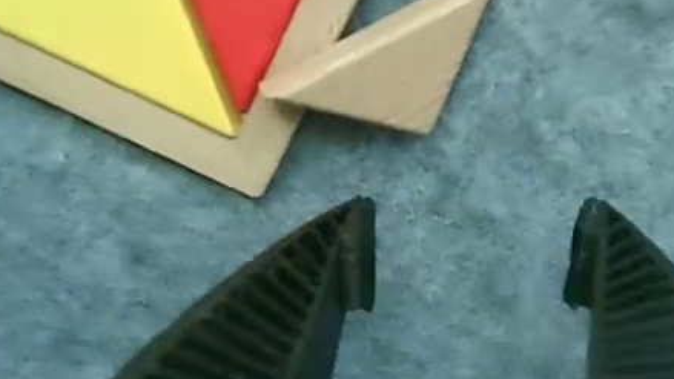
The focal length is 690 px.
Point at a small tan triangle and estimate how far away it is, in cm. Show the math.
Pixel: (389, 74)
Edge pixels: (373, 24), (428, 131)
Span in pixels = √((428 - 373)² + (131 - 24)²) = 120 px
Real span ≈ 2.4 cm
Depth = focal length · real span / span in pixels = 690 · 2.4 / 120 = 13.8 cm
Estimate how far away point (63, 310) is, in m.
0.15
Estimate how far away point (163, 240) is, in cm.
14.9
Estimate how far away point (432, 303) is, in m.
0.15
